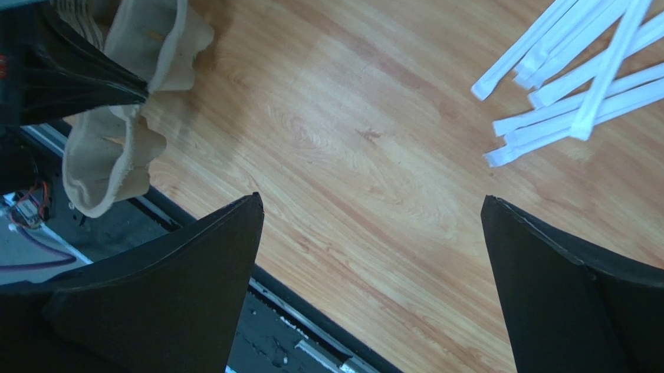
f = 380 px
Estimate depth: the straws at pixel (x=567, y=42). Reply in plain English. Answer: The straws at pixel (x=567, y=42) sits 28.7 centimeters from the camera.
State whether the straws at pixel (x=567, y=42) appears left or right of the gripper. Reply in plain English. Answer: Measured against the claw, the straws at pixel (x=567, y=42) lies right.
